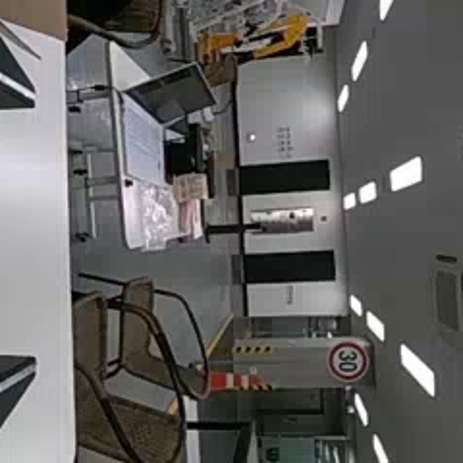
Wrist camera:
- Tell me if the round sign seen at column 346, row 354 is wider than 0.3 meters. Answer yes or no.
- yes
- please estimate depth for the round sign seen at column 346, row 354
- Depth: 4.7 meters.
